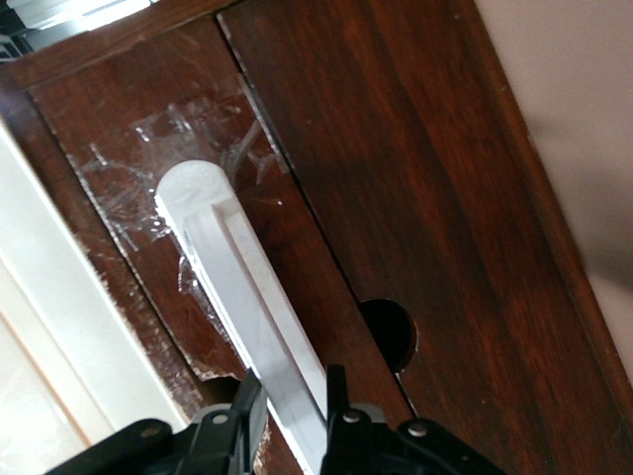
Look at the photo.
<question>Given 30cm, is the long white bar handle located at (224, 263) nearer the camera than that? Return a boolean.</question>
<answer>true</answer>
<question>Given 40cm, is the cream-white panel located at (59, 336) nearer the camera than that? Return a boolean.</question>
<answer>true</answer>
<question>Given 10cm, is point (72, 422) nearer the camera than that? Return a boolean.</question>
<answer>false</answer>
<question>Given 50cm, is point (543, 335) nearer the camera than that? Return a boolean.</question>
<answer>true</answer>
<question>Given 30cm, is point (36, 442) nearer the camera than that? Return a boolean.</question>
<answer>true</answer>
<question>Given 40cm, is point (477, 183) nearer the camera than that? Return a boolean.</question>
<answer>true</answer>
